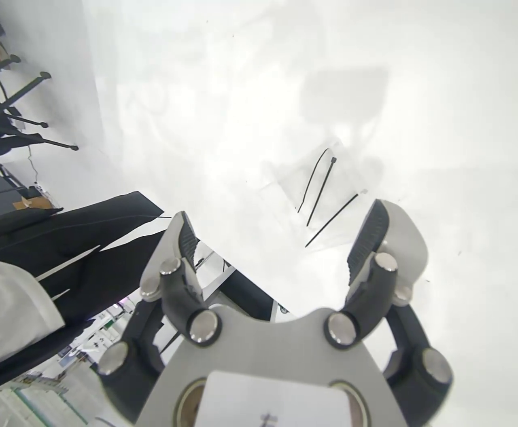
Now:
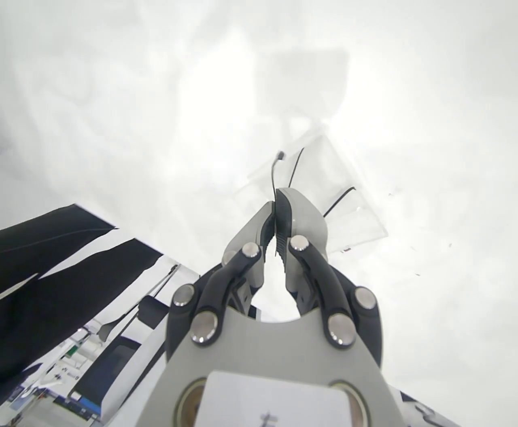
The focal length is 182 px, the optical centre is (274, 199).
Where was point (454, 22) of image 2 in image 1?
[457, 51]
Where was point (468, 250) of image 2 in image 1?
[480, 260]
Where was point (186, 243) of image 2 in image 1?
[217, 230]
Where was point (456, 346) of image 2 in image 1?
[471, 364]
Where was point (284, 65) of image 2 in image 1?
[310, 86]
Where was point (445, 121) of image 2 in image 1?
[451, 134]
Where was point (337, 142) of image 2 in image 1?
[352, 149]
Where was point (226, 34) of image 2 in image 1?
[267, 63]
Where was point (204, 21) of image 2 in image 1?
[252, 54]
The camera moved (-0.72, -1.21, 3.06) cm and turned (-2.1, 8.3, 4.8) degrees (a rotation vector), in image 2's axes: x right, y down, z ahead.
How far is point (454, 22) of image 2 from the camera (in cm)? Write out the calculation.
Same point in image 1: (457, 51)
Lens distortion: small
Without the rotation = (457, 51) rotated by (2.1, -8.3, -4.8) degrees = (403, 45)
Shift in x = 403 - 454 = -51 px
Pixels from centre = 403 - 274 = 129 px
Depth = (focal length * move right - pixels from centre * move ahead) / shift = (182 * (-0.72) - 129 * 3.06) / (-51) = (-131.04 - 394.74) / (-51) = -525.78 / (-51) = 10.3 cm
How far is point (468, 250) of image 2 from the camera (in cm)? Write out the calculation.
Same point in image 1: (480, 260)
Lens distortion: small
Without the rotation = (480, 260) rotated by (2.1, -8.3, -4.8) degrees = (430, 231)
Shift in x = 430 - 468 = -38 px
Pixels from centre = 430 - 274 = 156 px
Depth = (focal length * move right - pixels from centre * move ahead) / shift = (182 * (-0.72) - 156 * 3.06) / (-38) = (-131.04 - 477.36) / (-38) = -608.4 / (-38) = 16.0 cm
